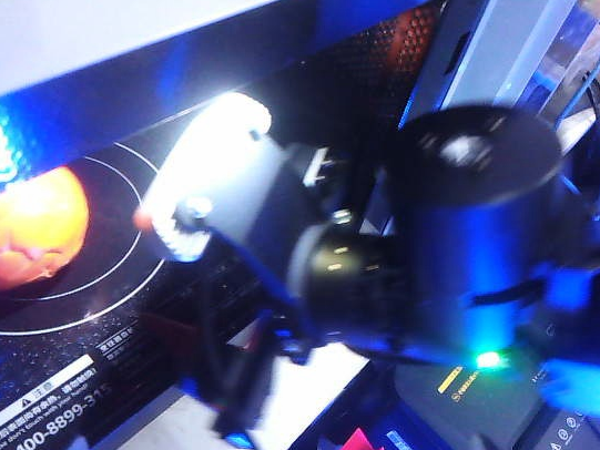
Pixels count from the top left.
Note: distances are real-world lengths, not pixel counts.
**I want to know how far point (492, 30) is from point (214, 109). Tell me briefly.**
Best guess: 153 mm.

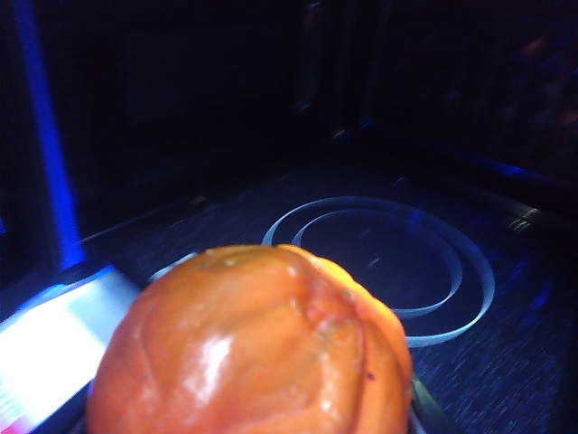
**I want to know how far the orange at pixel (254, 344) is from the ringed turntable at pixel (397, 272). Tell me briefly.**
Best guess: 228 mm.

